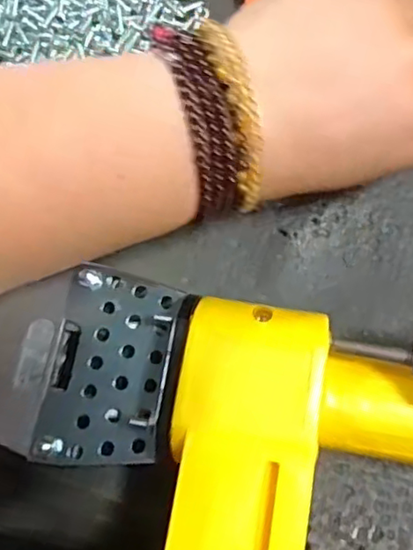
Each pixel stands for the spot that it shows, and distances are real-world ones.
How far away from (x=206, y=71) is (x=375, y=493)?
17.1 centimetres

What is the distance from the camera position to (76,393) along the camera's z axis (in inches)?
8.76

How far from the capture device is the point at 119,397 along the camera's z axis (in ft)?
0.725

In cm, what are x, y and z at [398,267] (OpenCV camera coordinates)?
(8.2, -0.4, 24.7)

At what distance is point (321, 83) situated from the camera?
0.593ft

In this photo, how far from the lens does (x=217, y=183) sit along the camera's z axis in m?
0.190

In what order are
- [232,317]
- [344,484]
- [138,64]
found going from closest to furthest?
[138,64]
[232,317]
[344,484]

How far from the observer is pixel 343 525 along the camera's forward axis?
0.234m

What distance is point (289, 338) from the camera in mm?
203

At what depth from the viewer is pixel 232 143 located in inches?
7.31

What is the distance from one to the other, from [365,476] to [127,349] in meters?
0.105

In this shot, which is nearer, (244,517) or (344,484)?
(244,517)

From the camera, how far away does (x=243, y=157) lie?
188 mm

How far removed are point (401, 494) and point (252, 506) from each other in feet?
0.253

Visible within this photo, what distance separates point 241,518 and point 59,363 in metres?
0.086

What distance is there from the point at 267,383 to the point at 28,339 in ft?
0.297

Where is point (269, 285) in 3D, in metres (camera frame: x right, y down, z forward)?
(0.028, 0.004, 0.254)

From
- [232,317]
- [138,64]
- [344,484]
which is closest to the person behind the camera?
[138,64]

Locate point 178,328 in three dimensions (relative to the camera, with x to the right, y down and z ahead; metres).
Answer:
(-0.009, 0.017, 0.206)

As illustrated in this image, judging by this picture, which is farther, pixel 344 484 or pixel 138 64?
pixel 344 484

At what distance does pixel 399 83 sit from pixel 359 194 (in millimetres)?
77

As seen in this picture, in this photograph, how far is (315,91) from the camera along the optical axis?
0.182m

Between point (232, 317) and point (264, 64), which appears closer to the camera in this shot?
point (264, 64)
